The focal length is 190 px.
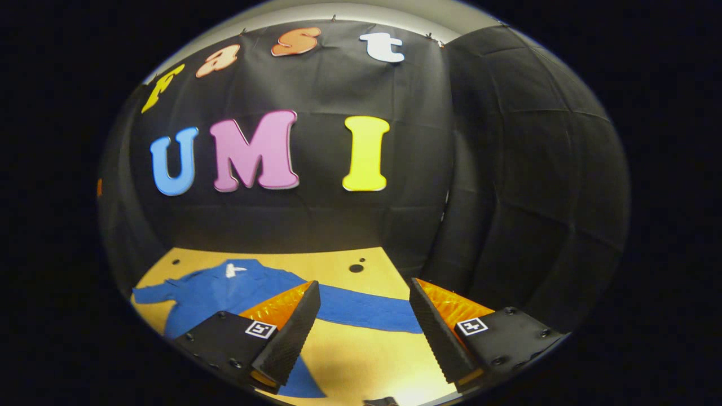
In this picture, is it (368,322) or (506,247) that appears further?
(506,247)

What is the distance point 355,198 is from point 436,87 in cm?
69.7

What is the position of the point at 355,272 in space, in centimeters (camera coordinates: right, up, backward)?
(-2.5, -26.7, -61.7)

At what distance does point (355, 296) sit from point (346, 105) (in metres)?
0.72

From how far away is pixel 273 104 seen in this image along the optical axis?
1.581 ft

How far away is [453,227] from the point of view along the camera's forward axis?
736 millimetres

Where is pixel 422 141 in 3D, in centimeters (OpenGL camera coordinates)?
(24.7, 30.6, -66.3)

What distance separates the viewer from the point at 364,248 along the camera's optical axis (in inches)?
31.36

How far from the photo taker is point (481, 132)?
1.855 ft

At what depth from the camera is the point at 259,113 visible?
479mm

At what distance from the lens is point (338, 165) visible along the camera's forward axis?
0.61 meters

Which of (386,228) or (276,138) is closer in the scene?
(276,138)

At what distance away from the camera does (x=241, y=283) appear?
472 millimetres

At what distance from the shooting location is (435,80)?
59.2 centimetres

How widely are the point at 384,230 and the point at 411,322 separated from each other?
0.47m

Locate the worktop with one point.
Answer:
(361, 361)

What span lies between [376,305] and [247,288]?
416mm

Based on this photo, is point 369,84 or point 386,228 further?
point 386,228
